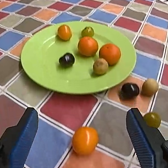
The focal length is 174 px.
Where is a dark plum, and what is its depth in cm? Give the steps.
Pixel: (129, 91)
Opposite edges: (119, 91), (139, 91)
Size in pixels = 139 − 119 = 20 px
True size ≈ 3.1 cm
Depth = focal length × true size / size in pixels = 174 × 3.1 / 20 = 27.0 cm
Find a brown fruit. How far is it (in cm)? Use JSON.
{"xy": [149, 87], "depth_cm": 26.0}
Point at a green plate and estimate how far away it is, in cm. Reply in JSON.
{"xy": [42, 69], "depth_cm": 30.1}
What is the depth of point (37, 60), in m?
0.32
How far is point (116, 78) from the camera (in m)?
0.28
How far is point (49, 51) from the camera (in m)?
0.35
